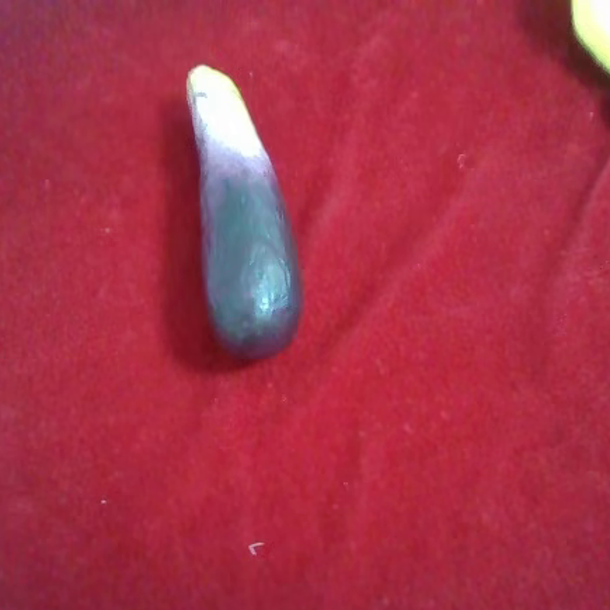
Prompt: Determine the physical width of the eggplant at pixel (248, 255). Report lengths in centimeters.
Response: About 3.7 centimeters.

